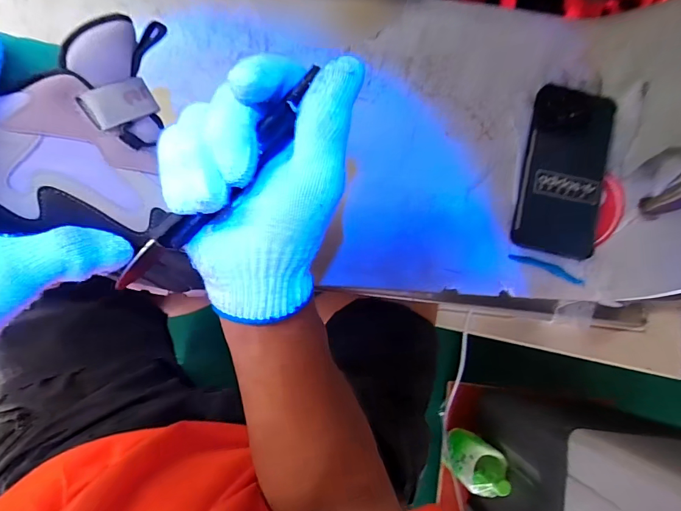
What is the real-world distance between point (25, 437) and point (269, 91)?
1.563ft

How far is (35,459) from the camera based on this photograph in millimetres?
443

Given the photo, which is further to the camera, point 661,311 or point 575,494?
point 575,494

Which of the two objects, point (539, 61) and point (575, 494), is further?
point (575, 494)

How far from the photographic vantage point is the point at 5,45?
0.222 meters

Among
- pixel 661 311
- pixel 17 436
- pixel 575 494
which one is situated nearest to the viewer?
pixel 661 311

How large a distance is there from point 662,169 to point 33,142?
485 mm

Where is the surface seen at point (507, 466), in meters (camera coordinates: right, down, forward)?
(0.341, 0.431, 0.848)

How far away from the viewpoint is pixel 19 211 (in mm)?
230

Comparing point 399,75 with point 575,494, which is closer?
point 399,75

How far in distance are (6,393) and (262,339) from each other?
0.416m

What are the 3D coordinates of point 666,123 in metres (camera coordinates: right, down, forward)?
(0.302, -0.122, 0.383)

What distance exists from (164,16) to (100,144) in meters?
0.212

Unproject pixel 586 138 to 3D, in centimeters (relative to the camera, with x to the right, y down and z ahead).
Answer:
(24.1, -11.5, 40.6)

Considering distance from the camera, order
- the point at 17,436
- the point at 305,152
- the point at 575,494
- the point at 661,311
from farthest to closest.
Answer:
the point at 575,494 → the point at 17,436 → the point at 661,311 → the point at 305,152

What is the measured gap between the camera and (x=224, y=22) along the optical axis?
1.280 ft

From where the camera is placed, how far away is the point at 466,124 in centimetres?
41.3

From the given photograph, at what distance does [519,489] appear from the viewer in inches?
31.04

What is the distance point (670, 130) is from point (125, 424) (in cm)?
63.7

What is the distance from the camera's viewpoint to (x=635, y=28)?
1.328 feet

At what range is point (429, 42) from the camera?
1.334 feet

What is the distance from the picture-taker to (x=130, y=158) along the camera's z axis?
0.822ft

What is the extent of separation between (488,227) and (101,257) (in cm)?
32.8
